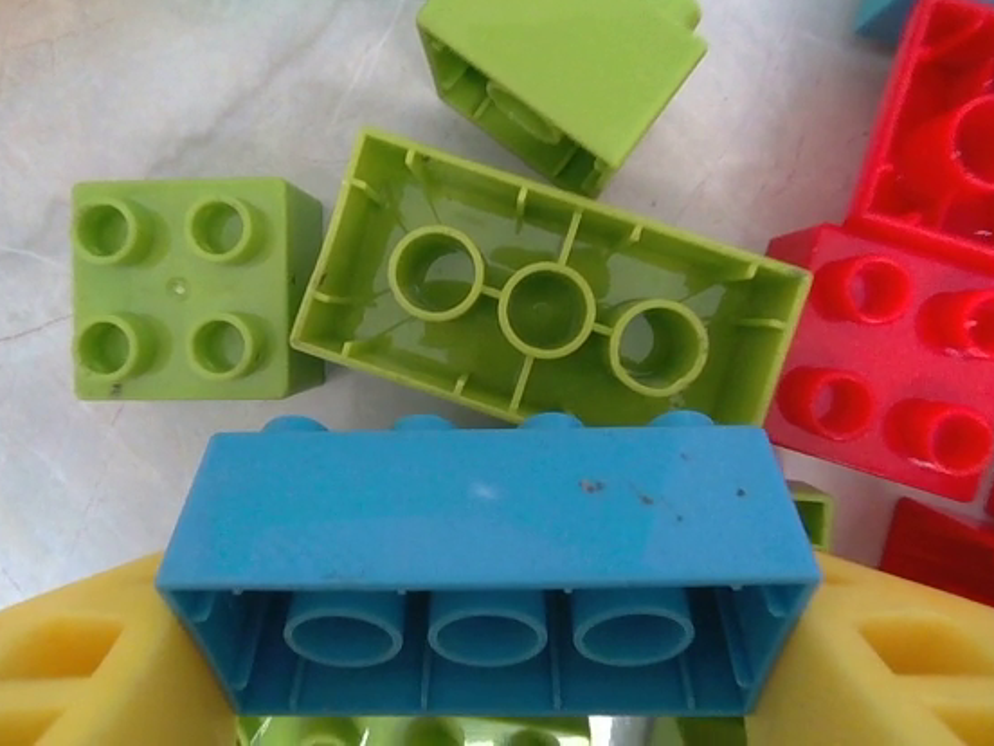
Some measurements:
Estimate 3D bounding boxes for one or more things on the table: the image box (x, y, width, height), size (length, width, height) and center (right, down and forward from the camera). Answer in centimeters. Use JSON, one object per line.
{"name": "green toy brick", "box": [292, 132, 518, 293], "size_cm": [6.4, 3.4, 2.1], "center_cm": [0.7, -0.9, 10.7]}

